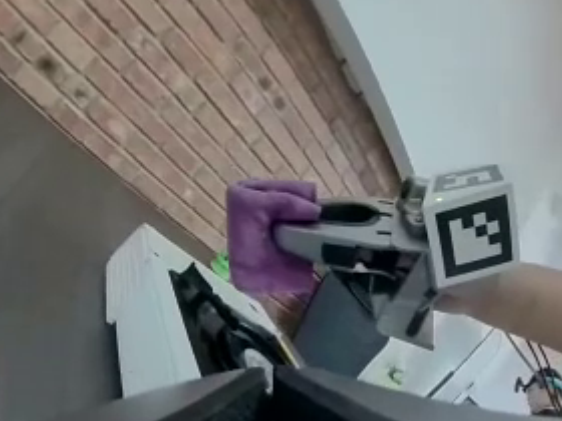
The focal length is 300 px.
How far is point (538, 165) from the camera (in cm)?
135.0
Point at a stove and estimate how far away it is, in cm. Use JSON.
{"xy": [145, 319], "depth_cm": 25.0}
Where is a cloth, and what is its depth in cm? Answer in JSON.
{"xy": [265, 235], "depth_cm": 26.2}
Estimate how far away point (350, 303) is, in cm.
113.7
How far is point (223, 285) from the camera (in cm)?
43.6
